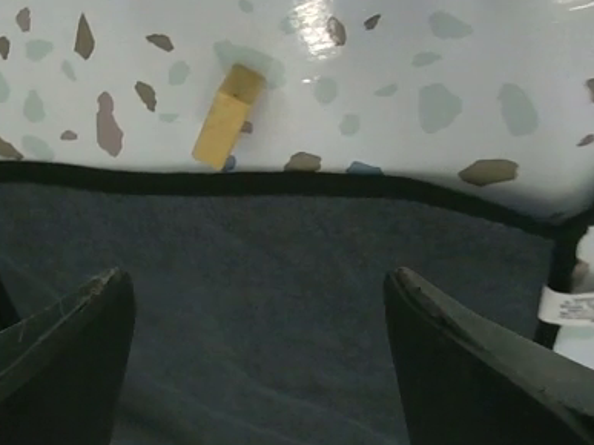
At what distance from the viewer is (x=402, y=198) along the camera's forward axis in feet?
0.786

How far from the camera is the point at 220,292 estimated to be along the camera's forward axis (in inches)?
11.77

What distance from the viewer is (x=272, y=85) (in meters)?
0.221

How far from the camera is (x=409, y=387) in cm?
12.7

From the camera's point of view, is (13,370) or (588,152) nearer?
(13,370)

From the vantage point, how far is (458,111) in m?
0.215

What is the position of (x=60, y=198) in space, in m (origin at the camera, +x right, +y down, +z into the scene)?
(-0.110, -0.011, 0.275)

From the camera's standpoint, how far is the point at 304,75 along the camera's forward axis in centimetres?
21.7

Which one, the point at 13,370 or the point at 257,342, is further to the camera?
the point at 257,342

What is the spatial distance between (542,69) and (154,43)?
0.444 feet

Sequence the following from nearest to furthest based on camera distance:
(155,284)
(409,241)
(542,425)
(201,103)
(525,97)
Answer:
(542,425) → (525,97) → (201,103) → (409,241) → (155,284)

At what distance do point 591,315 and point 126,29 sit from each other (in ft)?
0.710

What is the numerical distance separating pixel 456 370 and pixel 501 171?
147 mm

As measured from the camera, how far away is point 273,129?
23.4cm

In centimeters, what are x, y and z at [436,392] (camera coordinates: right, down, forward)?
(2.4, 2.9, 10.6)

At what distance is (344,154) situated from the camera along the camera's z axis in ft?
0.774

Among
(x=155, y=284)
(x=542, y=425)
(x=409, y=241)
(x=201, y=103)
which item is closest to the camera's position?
(x=542, y=425)

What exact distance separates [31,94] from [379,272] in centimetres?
16.7

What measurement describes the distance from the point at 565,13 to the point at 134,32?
14.6 cm

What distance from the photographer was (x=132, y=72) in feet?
0.751

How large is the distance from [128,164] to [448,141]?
135 millimetres

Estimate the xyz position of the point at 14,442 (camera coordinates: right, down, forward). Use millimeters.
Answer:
(-37, 29, 77)

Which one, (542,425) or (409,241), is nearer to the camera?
(542,425)
